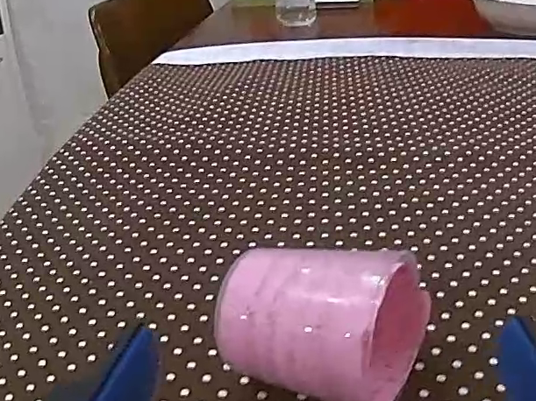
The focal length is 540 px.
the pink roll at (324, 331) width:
5.9 centimeters
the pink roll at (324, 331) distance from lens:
18.9 centimeters
